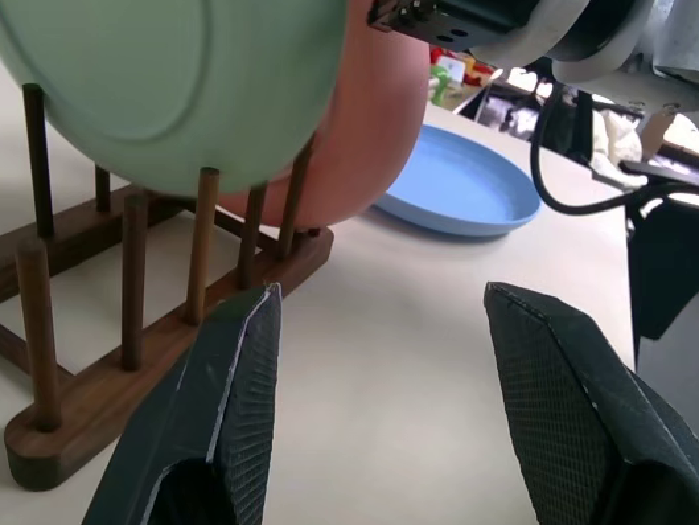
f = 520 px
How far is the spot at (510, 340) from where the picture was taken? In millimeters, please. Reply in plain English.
Depth: 92 mm.
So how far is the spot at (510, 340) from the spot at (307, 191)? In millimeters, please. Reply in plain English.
Just about 197 mm.
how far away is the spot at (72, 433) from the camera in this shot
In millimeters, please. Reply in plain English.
Roughly 179 mm from the viewpoint.
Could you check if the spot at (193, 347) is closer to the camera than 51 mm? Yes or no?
No
